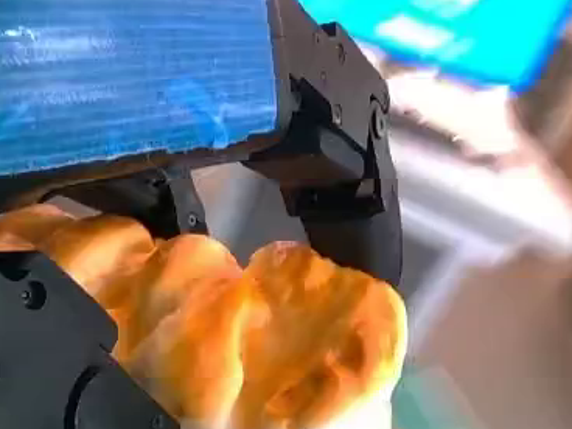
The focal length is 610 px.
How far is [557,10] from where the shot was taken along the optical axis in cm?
124.9

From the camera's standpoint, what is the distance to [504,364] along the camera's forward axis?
2.116 m

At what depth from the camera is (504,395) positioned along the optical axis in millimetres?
1943

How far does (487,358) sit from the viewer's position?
2.102 m

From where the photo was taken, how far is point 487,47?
4.073 ft

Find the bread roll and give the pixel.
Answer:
[251, 370]

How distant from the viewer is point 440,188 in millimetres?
1022

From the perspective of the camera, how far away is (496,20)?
1214 millimetres

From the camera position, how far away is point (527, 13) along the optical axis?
4.033 feet
